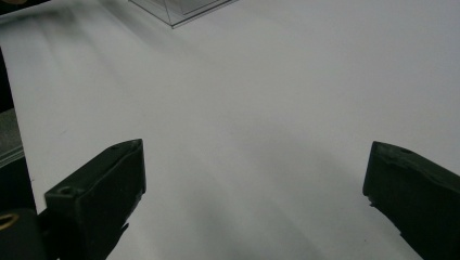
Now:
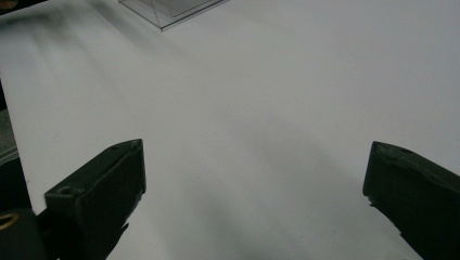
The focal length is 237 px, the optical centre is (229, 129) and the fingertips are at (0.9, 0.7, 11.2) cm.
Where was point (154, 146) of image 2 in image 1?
[157, 146]
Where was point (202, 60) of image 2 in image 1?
[214, 57]
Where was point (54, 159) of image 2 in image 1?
[60, 158]
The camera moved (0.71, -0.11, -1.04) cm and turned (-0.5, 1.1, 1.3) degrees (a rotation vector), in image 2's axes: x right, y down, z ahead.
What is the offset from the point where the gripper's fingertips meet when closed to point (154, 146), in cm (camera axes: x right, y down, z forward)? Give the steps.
Match in image 1: (157, 146)
Lens distortion: small
With the camera's turn undone = (157, 146) rotated by (0.5, -1.1, -1.3) degrees = (152, 146)
Parallax in x = 152 - 154 = -2 px, too small to triangulate
Estimated depth: about 19.3 cm
Right of the camera = (x - centre x) * depth / focal length = (154 - 229) * 19.3 / 237 = -6.1 cm
Down from the camera = (y - centre y) * depth / focal length = (146 - 129) * 19.3 / 237 = 1.4 cm
From the fingertips = (right, down, depth) - fingertips = (-6.1, 1.4, 19.3) - (0.9, 0.7, 11.2) = (-7.0, 0.7, 8.1) cm
Is that point where the fingertips would close? no
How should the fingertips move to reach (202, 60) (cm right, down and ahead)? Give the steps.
Match in image 1: (214, 57)
Lens distortion: small
With the camera's turn undone = (214, 57) rotated by (0.5, -1.1, -1.3) degrees = (208, 55)
Parallax in x = 208 - 202 = 6 px, too small to triangulate
Estimated depth: about 26.3 cm
Right of the camera = (x - centre x) * depth / focal length = (202 - 229) * 26.3 / 237 = -3.0 cm
Down from the camera = (y - centre y) * depth / focal length = (60 - 129) * 26.3 / 237 = -7.7 cm
From the fingertips = (right, down, depth) - fingertips = (-3.0, -7.7, 26.3) - (0.9, 0.7, 11.2) = (-3.9, -8.4, 15.1) cm
Is that point where the fingertips would close? no
